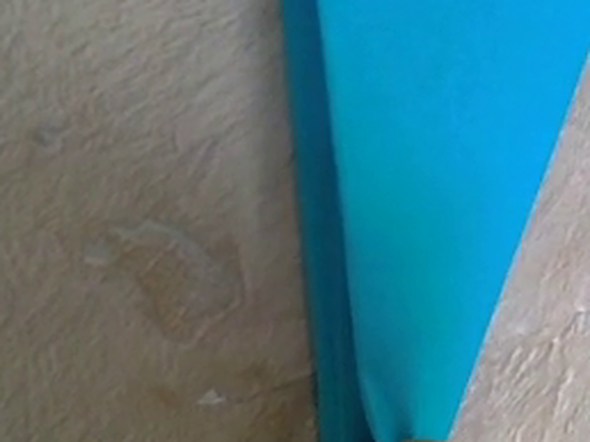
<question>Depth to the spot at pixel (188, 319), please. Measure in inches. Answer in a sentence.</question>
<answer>Relative to the camera, the spot at pixel (188, 319) sits at a depth of 3.2 inches.</answer>
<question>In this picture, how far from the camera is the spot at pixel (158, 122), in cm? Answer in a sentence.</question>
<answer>In camera coordinates, the spot at pixel (158, 122) has a depth of 7.4 centimetres.</answer>
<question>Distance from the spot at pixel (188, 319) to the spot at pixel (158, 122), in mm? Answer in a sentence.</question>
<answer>The direct distance between the spot at pixel (158, 122) and the spot at pixel (188, 319) works out to 18 millimetres.</answer>
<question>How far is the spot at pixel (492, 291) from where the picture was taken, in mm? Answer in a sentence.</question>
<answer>The camera is separated from the spot at pixel (492, 291) by 91 millimetres.</answer>
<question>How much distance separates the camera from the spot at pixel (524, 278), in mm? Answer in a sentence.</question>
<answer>Looking through the camera, the spot at pixel (524, 278) is about 97 millimetres away.</answer>
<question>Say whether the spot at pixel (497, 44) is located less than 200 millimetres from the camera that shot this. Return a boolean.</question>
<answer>True</answer>
